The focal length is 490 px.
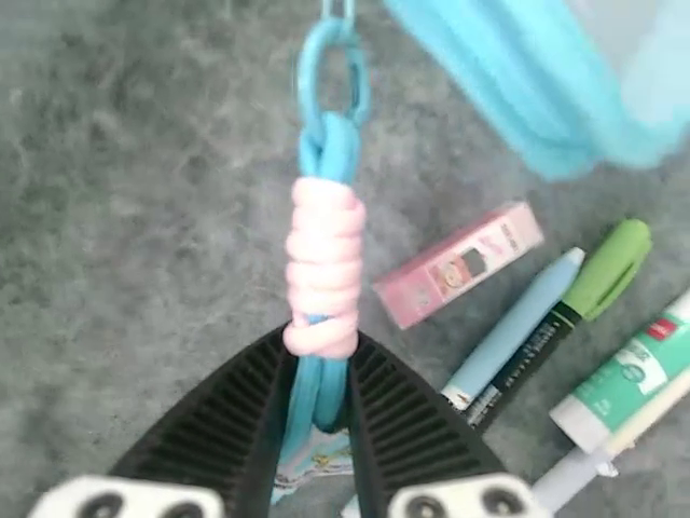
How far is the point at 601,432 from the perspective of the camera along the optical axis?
182 millimetres

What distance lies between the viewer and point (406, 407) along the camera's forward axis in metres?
0.10

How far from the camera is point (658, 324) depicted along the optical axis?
18.6 cm

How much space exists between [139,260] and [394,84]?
10.7cm

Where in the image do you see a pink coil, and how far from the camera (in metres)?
(322, 270), 0.108 metres

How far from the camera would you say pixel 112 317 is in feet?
0.57

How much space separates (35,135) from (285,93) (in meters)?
0.08

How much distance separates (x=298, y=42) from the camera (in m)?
0.16

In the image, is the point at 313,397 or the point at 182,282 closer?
the point at 313,397

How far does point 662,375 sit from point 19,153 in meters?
0.24

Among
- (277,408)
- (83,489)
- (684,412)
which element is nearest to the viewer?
(83,489)

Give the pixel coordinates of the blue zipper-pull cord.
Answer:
(333, 141)

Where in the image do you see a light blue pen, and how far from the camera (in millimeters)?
(516, 317), 181 millimeters

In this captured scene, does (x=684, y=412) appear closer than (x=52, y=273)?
No

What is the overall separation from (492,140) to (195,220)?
10.9 centimetres

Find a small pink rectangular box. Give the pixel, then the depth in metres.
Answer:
(457, 266), 0.167 metres

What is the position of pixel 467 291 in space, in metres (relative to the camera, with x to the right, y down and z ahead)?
(0.048, 0.015, 0.185)

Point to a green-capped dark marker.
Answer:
(607, 263)

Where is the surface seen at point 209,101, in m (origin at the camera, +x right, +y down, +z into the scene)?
(-0.043, -0.050, 0.163)

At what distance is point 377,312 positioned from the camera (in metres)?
0.18

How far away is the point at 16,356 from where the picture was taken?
0.17 metres

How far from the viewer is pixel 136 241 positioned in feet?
0.55

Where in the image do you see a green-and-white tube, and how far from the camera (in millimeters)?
[620,387], 181 millimeters
